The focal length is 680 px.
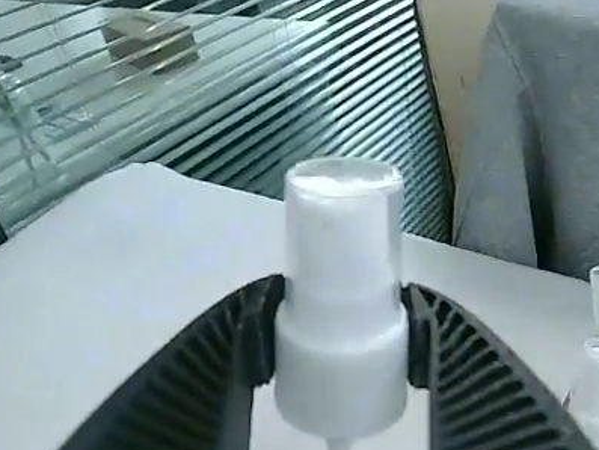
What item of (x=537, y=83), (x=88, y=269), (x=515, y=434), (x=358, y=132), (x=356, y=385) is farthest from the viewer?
(x=358, y=132)

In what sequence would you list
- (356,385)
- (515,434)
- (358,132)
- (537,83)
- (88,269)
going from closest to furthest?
(515,434), (356,385), (537,83), (88,269), (358,132)

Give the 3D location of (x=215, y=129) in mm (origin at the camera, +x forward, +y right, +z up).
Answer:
(1036, -127, 145)

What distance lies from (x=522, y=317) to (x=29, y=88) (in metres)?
0.62

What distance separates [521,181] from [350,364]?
42.0cm

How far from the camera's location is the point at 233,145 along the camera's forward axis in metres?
1.07

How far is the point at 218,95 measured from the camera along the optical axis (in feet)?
3.37

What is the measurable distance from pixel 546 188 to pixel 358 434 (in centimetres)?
42.0

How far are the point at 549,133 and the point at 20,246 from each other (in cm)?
52.9

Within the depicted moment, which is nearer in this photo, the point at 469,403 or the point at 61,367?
the point at 469,403

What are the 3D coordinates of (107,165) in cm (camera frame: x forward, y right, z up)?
(92.0, -25.1, 7.9)

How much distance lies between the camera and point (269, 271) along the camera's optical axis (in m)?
0.61

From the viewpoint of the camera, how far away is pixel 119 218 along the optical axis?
735mm

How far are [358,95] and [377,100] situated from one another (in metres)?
0.06

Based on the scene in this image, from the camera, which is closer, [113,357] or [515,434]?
[515,434]

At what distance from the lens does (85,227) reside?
0.73 meters

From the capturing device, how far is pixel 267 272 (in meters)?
0.61

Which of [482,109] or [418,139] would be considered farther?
[418,139]

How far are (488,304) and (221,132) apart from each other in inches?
24.41

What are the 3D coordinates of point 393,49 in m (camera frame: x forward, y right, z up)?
(1.290, 0.180, 0.339)

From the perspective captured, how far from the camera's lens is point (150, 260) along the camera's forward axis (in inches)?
25.79

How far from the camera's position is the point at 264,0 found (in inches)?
41.14

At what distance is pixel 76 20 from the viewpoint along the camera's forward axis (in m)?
0.85
